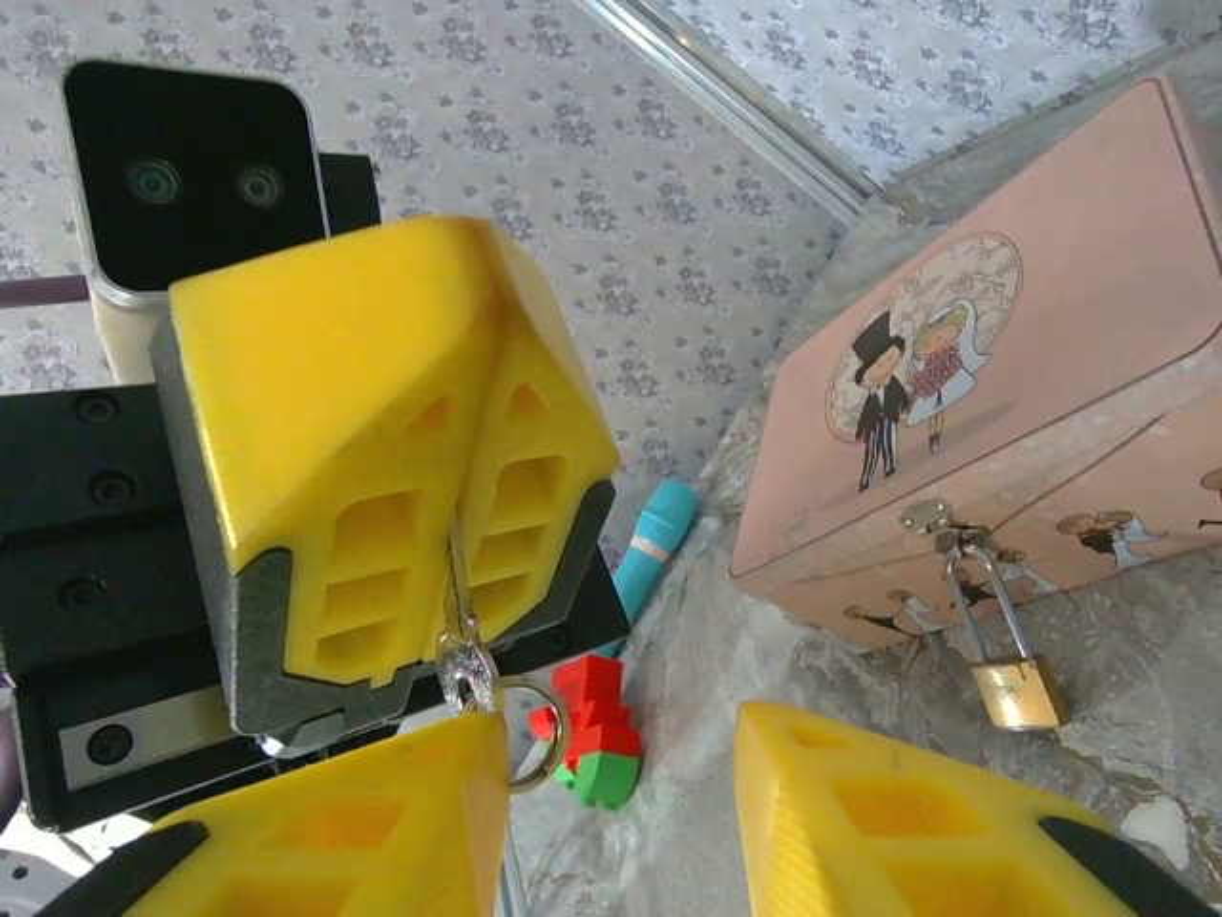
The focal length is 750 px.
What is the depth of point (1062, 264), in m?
0.29
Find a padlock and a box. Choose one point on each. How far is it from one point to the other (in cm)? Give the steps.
Padlock: pixel (1020, 692), depth: about 28.0 cm
Box: pixel (1024, 381), depth: about 27.0 cm
Offset across the image: about 11.7 cm
Depth offset = 28.0 - 27.0 = 1.0 cm
Total distance = sqrt(offset across the image^2 + depth offset^2) = sqrt(11.7^2 + 1.0^2) = 11.7 cm
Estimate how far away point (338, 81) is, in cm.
67.0
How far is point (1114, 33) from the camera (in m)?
0.47
